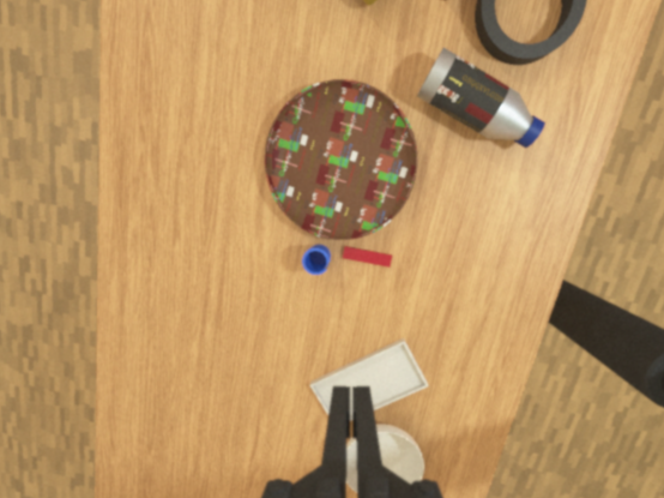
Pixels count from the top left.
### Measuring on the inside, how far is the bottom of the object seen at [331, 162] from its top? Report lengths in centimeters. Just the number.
1.7

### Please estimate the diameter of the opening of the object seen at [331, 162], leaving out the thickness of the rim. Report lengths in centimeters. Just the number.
17.0

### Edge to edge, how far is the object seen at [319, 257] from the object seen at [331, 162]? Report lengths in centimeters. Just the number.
1.1

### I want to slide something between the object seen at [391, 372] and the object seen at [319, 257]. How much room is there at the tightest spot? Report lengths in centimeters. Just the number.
13.4

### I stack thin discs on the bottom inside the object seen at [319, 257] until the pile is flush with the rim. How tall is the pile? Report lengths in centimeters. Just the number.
3.6

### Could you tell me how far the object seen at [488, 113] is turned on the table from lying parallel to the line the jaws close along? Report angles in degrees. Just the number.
29

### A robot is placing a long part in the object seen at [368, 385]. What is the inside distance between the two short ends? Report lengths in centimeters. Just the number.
13.6

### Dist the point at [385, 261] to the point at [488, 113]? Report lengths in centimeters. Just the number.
19.3

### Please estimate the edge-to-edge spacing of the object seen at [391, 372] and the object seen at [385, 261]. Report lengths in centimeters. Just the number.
9.8

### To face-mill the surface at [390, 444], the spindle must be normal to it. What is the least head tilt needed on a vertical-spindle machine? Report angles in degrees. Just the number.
0

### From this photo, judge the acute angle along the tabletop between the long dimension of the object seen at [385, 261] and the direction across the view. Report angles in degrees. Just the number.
10

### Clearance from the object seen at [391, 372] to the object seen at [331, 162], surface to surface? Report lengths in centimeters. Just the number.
14.7

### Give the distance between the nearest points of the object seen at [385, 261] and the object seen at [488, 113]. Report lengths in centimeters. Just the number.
16.4

